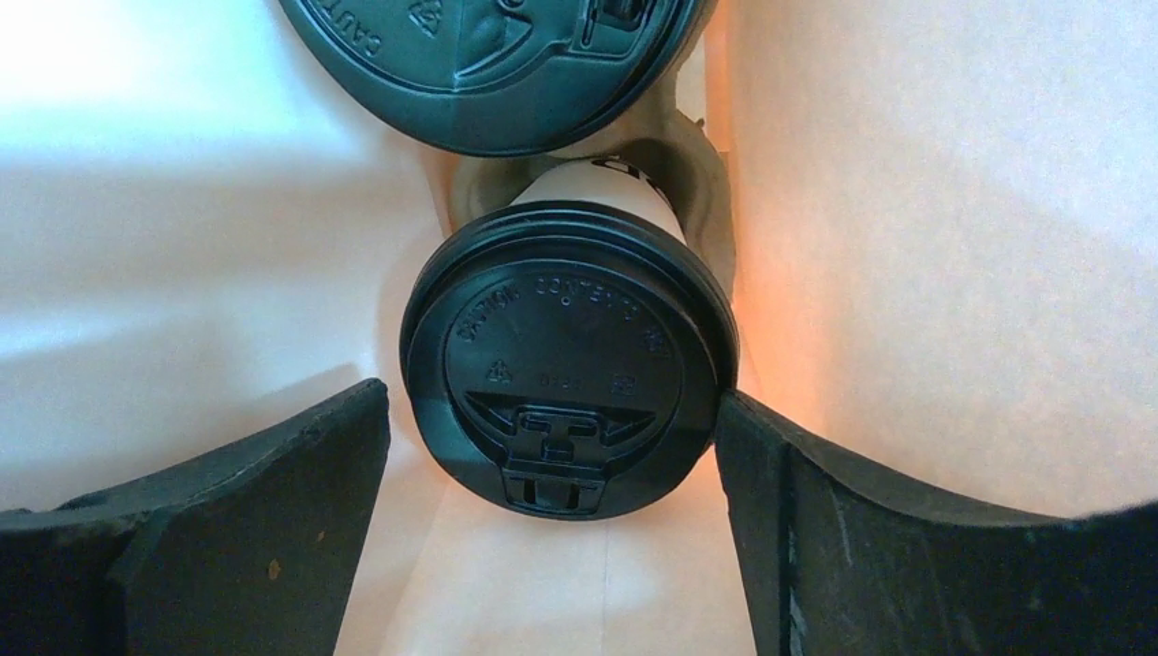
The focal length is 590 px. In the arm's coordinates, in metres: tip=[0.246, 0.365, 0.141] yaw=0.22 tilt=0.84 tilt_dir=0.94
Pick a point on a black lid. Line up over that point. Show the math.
Black lid: at (568, 327)
Where the gripper would land: (525, 381)
Offset right in the image ≈ 0.009 m
Offset up in the image ≈ 0.015 m
Image right, in the arm's axes = (cos(yaw), sin(yaw)) = (cos(0.22), sin(0.22)) = (0.976, 0.218)
Image up, in the arm's axes = (-sin(yaw), cos(yaw)) = (-0.218, 0.976)
Move = offset right * image right + offset up * image up = 0.009 * (0.976, 0.218) + 0.015 * (-0.218, 0.976) = (0.006, 0.017) m
Goal = tip + move = (0.246, 0.365) + (0.006, 0.017) = (0.252, 0.382) m
Length of the move = sqrt(0.006^2 + 0.017^2) = 0.018 m
Lined up already (within 0.02 m)? 0.018 < 0.02, so yes
